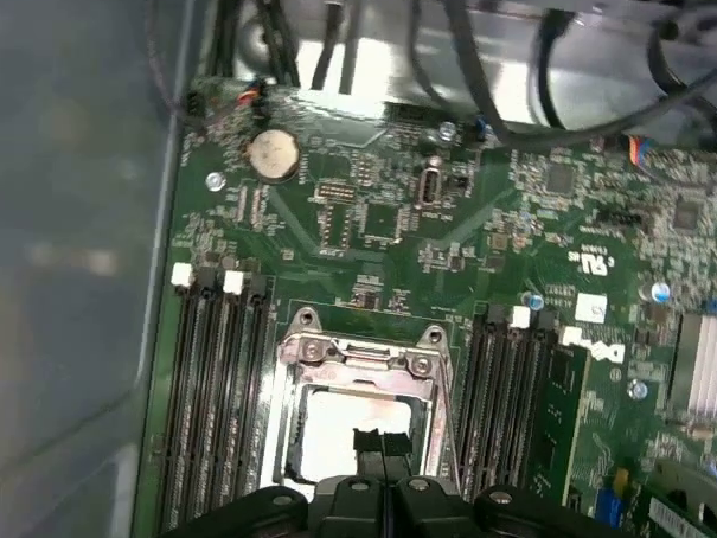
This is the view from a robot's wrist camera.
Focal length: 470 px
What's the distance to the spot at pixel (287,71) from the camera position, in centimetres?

The camera is 21.1 cm from the spot at pixel (287,71).

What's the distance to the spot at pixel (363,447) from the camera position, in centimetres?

The camera is 15.1 cm from the spot at pixel (363,447).

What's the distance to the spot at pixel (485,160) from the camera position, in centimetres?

The camera is 20.4 cm from the spot at pixel (485,160).

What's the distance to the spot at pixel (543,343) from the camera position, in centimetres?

The camera is 19.7 cm from the spot at pixel (543,343).

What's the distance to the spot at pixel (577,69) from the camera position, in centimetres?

The camera is 21.7 cm from the spot at pixel (577,69).

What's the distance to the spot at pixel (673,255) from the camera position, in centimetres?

The camera is 20.7 cm from the spot at pixel (673,255).

